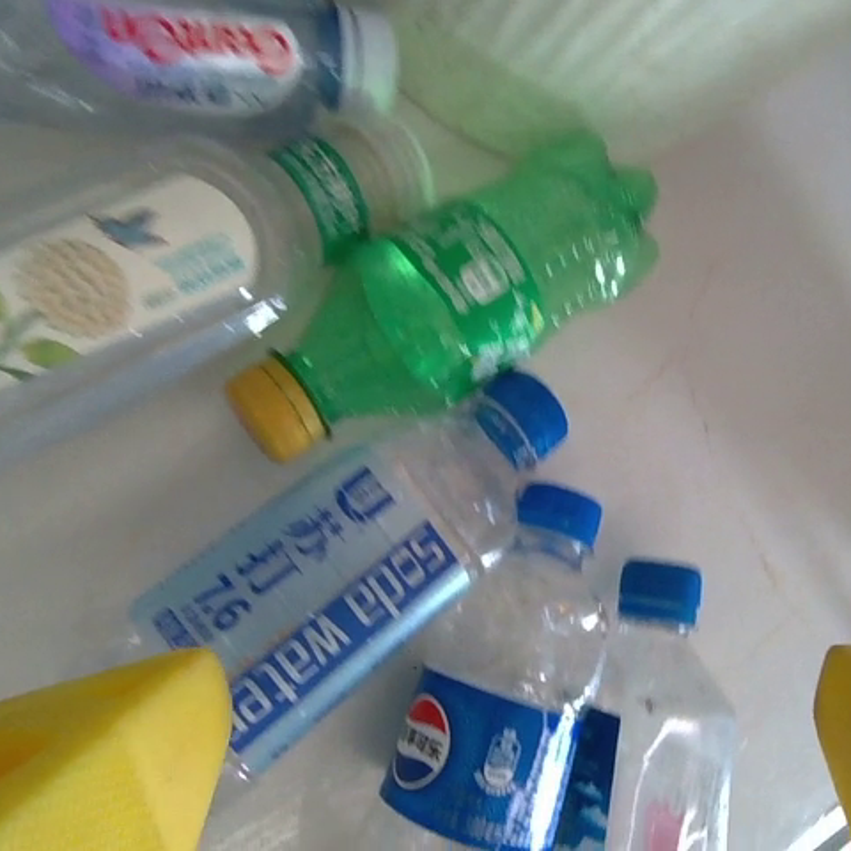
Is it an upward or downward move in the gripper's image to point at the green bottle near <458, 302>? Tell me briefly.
Should be up.

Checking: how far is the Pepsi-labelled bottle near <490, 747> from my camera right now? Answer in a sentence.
I'd say 202mm.

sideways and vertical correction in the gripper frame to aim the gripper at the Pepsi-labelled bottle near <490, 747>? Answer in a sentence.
Move the gripper 8mm to the left and 100mm down.

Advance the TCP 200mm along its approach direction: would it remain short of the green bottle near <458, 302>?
no

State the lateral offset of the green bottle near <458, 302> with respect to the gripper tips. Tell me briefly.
18mm to the left.

